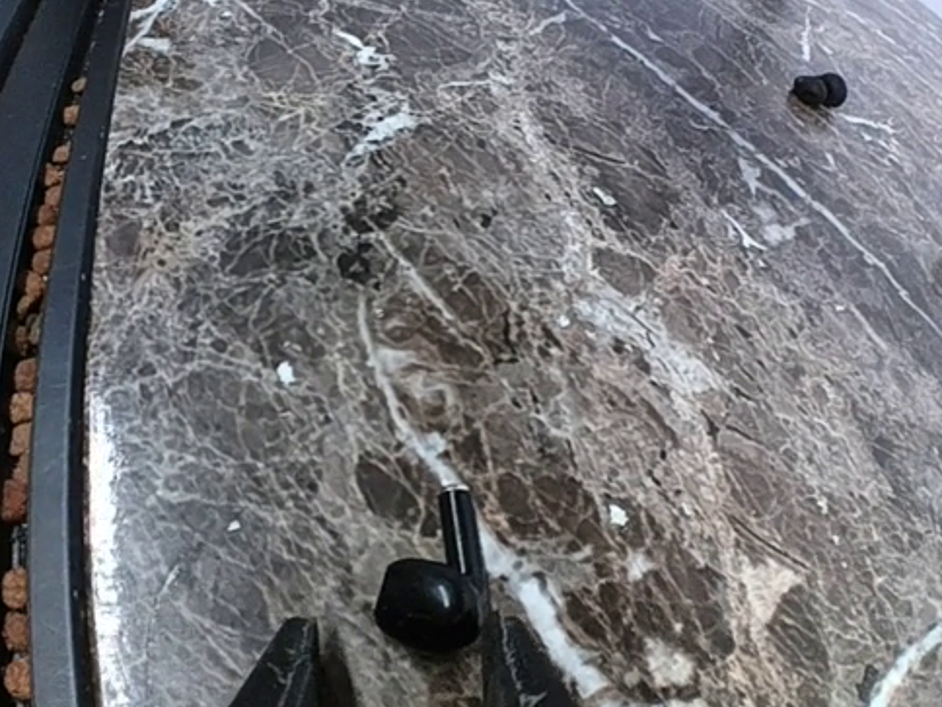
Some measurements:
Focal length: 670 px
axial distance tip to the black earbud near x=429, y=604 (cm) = 0.6
